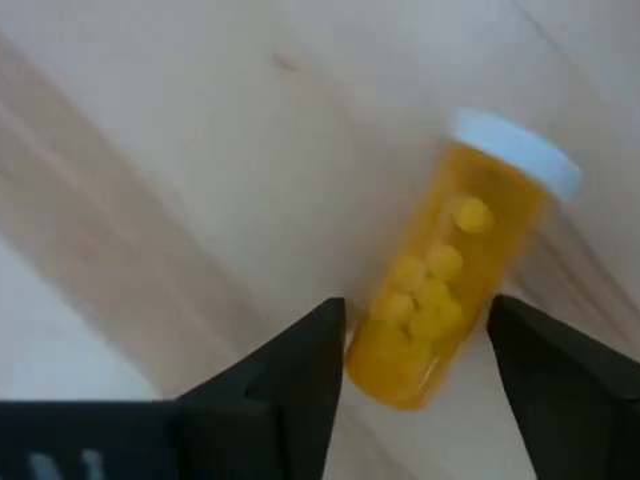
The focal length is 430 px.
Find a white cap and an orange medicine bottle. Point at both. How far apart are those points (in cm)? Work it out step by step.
White cap: pixel (484, 131), depth ≈ 9.0 cm
Orange medicine bottle: pixel (504, 175), depth ≈ 8.6 cm
Difference across the image ≈ 1.0 cm
Depth difference = 9.0 - 8.6 = 0.4 cm
Total distance = sqrt(difference across the image^2 + depth difference^2) = sqrt(1.0^2 + 0.4^2) = 1.1 cm
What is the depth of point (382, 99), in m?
0.10
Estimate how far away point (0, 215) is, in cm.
10.4
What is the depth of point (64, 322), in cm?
10.9
